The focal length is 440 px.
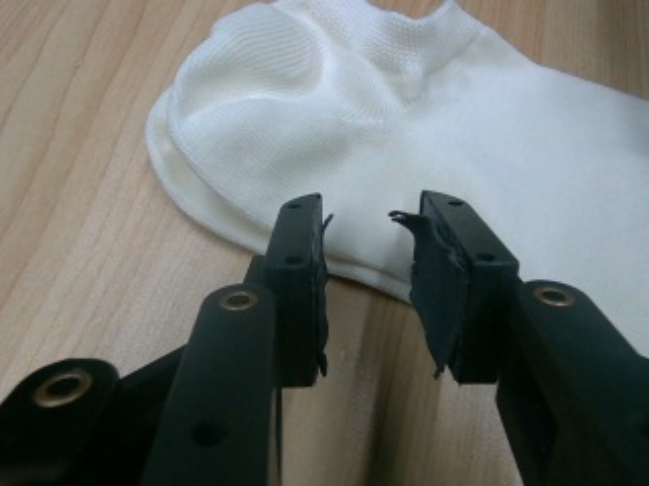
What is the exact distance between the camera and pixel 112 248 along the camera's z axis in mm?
120

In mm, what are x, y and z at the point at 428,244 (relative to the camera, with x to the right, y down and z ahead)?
(20, 0, 84)

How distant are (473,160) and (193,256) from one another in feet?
0.25

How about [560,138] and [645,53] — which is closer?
[560,138]

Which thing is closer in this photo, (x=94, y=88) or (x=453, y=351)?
(x=453, y=351)

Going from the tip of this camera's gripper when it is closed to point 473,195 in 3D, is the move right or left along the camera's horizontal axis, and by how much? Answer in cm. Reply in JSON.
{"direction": "right", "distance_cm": 2.8}

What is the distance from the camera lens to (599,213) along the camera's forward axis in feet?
0.34

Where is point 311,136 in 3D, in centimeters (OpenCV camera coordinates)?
(-0.3, -2.6, 10.9)

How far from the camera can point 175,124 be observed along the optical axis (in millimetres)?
110

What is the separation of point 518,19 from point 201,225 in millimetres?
132

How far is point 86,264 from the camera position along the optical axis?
118 mm

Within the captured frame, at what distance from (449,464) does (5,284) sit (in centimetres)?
11.8

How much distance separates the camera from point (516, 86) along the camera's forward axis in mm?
125

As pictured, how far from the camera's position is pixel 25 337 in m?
0.11

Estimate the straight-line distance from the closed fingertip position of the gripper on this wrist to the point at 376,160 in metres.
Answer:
0.02

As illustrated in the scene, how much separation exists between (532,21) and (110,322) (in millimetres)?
167

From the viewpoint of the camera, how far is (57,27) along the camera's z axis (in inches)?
6.49

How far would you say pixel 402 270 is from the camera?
10.0 cm

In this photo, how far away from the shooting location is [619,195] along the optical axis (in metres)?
0.10

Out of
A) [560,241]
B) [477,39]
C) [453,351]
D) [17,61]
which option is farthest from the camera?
[17,61]

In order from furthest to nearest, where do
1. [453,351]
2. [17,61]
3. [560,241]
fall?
[17,61] → [560,241] → [453,351]

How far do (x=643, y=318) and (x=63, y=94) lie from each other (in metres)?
0.18

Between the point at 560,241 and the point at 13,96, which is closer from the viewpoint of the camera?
the point at 560,241

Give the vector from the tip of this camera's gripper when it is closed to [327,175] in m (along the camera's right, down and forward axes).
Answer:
(-0.008, -0.012, 0.003)

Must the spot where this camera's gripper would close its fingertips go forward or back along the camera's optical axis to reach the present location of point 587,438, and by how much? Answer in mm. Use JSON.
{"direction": "back", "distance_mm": 61}

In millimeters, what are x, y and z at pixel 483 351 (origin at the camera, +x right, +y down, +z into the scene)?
(26, 17, 69)

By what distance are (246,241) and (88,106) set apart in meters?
0.08
